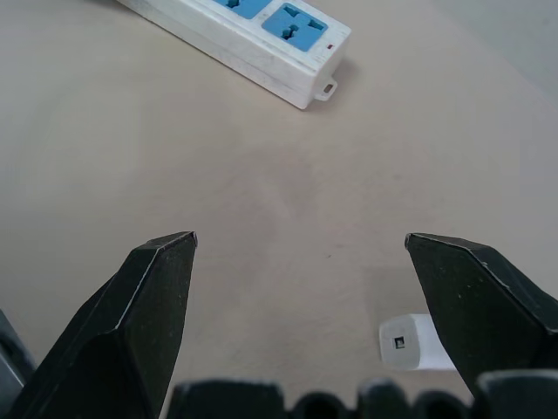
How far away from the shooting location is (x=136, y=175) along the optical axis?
195 mm

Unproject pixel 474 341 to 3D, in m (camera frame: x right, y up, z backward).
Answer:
(0.042, -0.028, -0.071)

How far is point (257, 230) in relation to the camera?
193mm

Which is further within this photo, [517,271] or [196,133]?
[196,133]

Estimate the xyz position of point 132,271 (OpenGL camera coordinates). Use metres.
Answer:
(-0.028, -0.012, -0.068)

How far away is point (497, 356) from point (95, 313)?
0.075 m

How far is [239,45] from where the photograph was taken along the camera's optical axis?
22.6 centimetres

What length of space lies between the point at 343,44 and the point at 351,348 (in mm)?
195

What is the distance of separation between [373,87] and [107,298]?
0.823 ft

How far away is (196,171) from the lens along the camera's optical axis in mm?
204

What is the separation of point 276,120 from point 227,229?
3.37 inches

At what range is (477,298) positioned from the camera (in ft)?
0.230

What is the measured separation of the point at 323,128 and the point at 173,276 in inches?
6.97

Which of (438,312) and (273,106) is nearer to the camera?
(438,312)

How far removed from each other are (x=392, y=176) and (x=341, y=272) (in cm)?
7.9

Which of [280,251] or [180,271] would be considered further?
[280,251]

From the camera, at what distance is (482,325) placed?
0.225 ft

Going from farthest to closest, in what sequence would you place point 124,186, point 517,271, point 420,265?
point 124,186, point 420,265, point 517,271

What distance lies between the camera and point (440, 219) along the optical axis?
0.726 feet

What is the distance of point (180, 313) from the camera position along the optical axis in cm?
8.7

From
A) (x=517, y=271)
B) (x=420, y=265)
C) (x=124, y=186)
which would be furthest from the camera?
(x=124, y=186)

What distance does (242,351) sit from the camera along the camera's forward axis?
6.33 inches

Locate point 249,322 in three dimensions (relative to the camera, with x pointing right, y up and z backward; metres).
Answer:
(-0.012, -0.055, -0.168)
